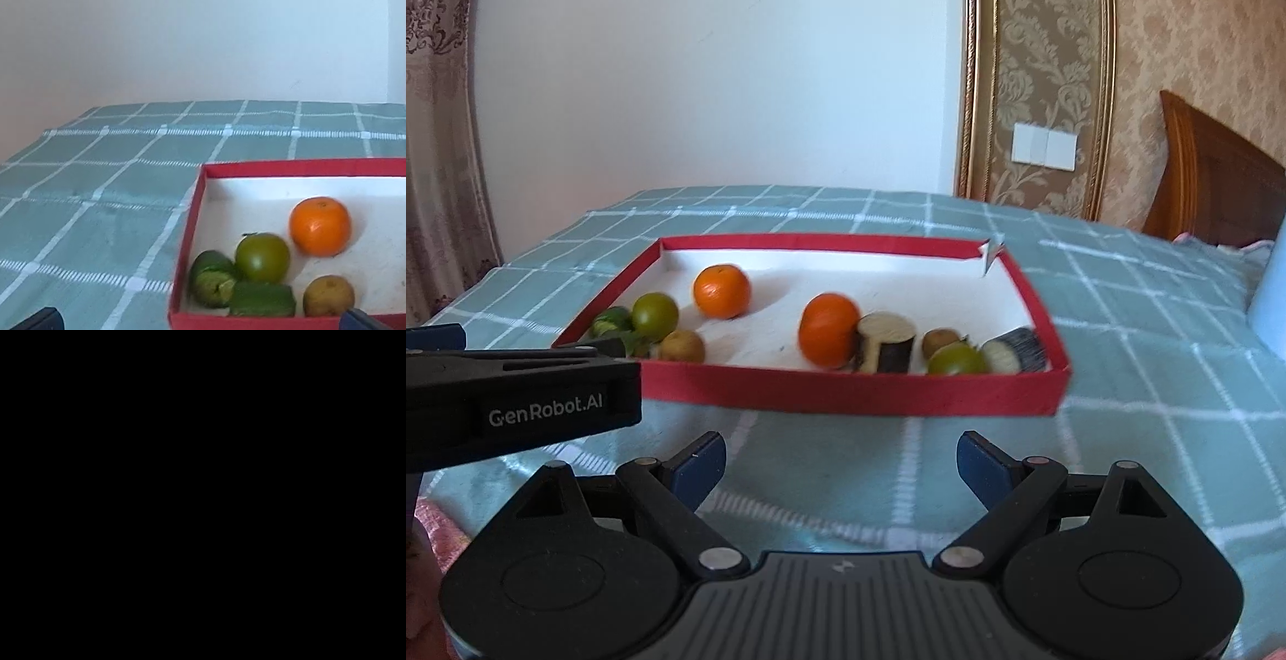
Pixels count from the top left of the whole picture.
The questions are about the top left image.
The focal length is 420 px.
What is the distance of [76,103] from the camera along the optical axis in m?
0.895

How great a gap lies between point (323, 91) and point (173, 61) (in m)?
0.335

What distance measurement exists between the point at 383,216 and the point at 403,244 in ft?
0.136

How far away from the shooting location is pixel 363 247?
28.0cm

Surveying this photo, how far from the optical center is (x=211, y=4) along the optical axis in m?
0.832

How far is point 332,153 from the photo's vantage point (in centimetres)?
46.3

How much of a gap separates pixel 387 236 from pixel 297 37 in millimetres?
660

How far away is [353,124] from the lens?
0.556 meters

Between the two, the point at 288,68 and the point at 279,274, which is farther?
the point at 288,68

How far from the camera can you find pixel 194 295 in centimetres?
23.4

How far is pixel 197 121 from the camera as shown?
2.012 feet

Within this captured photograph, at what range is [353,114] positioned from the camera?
59.6cm

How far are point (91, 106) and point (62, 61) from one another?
0.400ft

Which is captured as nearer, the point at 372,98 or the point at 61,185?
the point at 61,185

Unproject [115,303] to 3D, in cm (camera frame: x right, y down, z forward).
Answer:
(-5.6, 8.8, 25.2)

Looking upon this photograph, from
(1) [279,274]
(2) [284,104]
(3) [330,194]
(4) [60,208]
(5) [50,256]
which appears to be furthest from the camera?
(2) [284,104]

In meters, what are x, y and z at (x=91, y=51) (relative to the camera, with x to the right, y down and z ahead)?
(-0.239, -0.247, 0.859)
